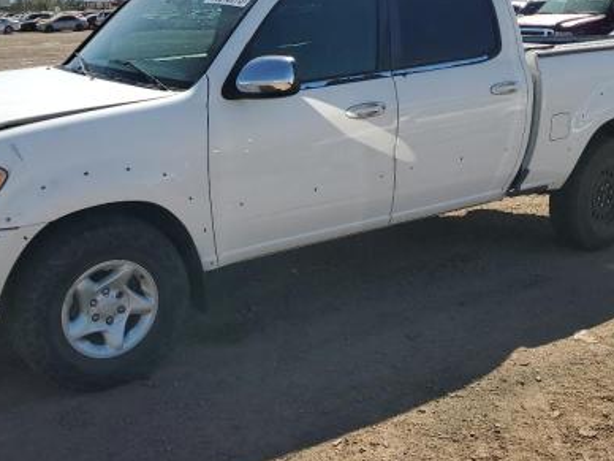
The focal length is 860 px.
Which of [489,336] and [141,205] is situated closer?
[141,205]

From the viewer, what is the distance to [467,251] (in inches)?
247

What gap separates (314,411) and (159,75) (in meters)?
1.82

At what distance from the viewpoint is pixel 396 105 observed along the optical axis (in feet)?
15.5

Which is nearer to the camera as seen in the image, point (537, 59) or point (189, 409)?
point (189, 409)

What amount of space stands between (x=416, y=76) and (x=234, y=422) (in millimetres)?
2207

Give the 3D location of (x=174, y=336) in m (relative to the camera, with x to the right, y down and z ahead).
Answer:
(-0.65, 0.52, 4.22)

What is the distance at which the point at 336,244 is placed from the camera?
6326mm

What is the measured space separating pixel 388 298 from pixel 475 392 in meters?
1.28

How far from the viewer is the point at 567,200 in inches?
237

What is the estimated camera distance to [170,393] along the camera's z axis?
4.05 metres

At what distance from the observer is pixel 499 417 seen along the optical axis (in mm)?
3898

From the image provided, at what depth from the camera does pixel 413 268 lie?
5.87 m

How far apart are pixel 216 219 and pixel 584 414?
192 cm

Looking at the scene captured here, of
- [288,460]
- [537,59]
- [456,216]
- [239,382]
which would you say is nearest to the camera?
[288,460]

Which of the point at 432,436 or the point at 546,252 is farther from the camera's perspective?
the point at 546,252

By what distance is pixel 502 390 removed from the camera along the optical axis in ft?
13.6

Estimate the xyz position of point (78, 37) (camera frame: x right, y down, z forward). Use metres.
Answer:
(-12.90, -10.90, 47.90)

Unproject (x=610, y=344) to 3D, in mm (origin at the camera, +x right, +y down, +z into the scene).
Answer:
(1608, 605, 4681)

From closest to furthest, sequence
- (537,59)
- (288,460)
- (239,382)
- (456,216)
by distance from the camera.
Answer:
(288,460)
(239,382)
(537,59)
(456,216)

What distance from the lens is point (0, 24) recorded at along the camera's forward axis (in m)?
56.8

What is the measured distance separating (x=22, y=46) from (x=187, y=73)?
36248 mm

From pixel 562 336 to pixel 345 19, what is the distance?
2090 mm
